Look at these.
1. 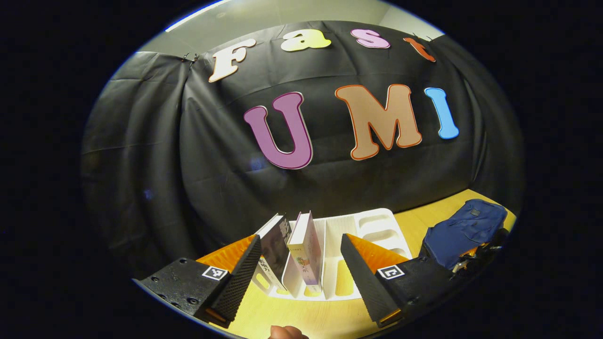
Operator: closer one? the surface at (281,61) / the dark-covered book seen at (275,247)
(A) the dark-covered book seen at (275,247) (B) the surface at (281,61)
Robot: A
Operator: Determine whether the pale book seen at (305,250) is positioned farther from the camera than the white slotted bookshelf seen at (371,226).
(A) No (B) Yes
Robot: A
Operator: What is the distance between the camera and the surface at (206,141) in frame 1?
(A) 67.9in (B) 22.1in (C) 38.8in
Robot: B
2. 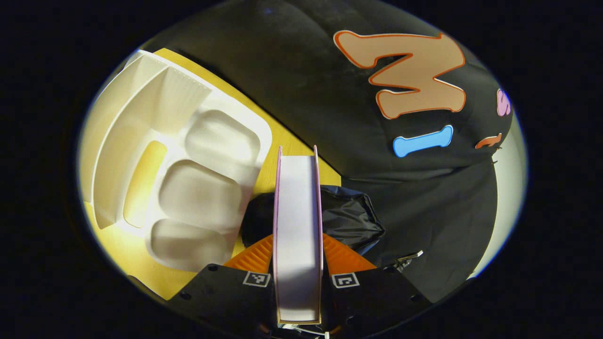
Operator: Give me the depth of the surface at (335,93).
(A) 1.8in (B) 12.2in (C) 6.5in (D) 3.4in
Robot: B
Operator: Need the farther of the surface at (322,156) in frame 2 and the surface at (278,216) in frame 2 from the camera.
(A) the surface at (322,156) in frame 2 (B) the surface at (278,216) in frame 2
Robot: A
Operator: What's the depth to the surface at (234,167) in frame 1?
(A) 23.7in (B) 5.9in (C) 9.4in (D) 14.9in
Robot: A
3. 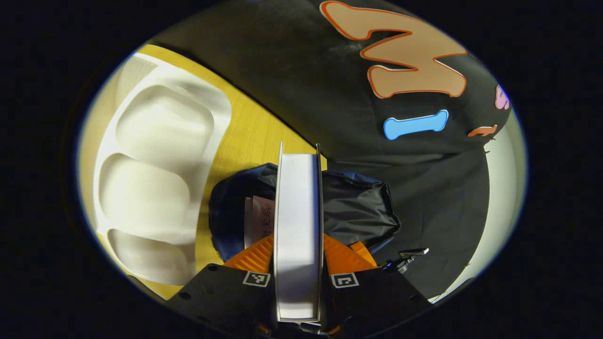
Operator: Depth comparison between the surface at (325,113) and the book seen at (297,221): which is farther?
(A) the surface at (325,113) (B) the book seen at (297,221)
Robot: A
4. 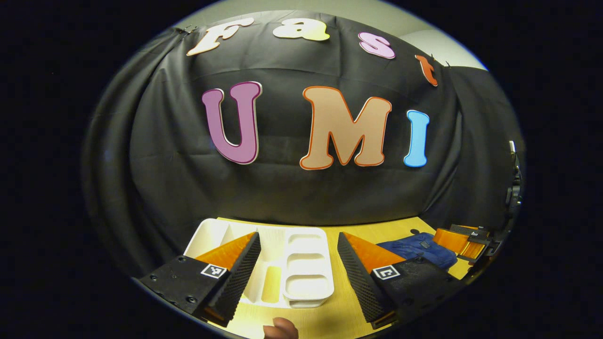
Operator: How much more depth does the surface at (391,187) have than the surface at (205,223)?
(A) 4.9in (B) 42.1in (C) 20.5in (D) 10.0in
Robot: D
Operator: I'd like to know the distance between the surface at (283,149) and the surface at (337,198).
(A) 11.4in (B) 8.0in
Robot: A
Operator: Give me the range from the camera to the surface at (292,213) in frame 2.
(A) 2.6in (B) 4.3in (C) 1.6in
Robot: B
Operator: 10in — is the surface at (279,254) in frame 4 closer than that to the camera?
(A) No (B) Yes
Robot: A
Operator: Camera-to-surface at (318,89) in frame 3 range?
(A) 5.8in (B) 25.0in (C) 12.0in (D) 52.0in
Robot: C
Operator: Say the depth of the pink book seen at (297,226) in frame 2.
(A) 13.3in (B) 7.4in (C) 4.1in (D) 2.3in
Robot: C
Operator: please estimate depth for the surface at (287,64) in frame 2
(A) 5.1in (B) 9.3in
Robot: B
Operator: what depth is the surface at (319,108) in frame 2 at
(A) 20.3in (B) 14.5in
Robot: B
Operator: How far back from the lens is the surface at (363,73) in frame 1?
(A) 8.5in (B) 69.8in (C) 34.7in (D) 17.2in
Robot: D
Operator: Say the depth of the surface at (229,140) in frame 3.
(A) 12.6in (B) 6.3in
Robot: A
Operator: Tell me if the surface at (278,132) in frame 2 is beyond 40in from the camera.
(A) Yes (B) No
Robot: B
